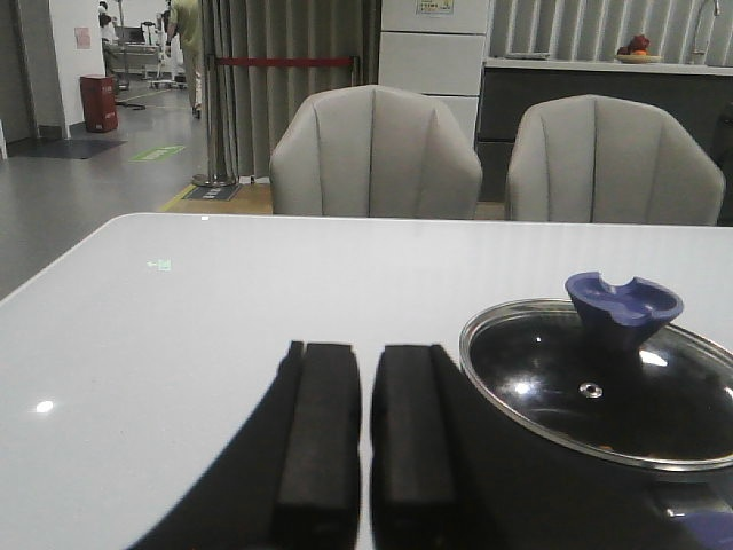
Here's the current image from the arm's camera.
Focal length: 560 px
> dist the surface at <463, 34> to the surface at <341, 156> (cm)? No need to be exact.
~168 cm
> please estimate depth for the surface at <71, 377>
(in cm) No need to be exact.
~45 cm
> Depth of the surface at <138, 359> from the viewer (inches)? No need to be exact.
~19 in
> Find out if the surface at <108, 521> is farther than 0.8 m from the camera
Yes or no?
no
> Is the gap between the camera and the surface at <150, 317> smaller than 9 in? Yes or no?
no
